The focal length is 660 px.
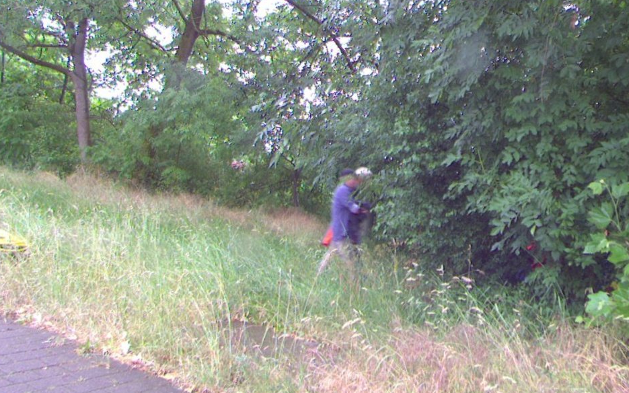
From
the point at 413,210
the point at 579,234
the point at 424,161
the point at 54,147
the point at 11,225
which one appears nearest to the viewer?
the point at 579,234

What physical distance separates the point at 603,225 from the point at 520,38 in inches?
49.2

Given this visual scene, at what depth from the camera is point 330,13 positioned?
17.4ft

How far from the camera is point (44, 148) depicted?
1668 cm

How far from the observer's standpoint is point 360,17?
16.2 feet

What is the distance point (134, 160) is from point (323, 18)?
10.6 meters

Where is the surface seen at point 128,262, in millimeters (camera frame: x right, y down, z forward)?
(-1753, 601, 6640)

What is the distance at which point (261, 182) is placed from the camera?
16.0 m

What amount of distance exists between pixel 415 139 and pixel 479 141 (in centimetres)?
79

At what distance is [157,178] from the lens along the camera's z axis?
1698cm

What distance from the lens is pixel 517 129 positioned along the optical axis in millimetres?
4459

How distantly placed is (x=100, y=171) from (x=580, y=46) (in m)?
13.7

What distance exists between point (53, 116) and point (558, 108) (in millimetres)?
15110

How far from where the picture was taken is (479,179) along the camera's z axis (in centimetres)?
463

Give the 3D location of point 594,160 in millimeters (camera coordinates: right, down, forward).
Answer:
(1778, -220, 4029)

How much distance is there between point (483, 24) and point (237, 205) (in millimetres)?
13198

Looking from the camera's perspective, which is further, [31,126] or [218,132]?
[31,126]

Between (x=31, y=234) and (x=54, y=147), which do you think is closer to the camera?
(x=31, y=234)

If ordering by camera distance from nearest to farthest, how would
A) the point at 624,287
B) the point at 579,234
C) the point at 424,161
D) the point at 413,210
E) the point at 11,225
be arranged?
1. the point at 624,287
2. the point at 579,234
3. the point at 424,161
4. the point at 413,210
5. the point at 11,225

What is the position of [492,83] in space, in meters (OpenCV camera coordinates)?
(1.22, -0.75, 4.42)

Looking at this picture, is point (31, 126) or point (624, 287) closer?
point (624, 287)

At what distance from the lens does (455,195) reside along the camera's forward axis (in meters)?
5.64

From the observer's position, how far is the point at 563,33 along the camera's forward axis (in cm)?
393
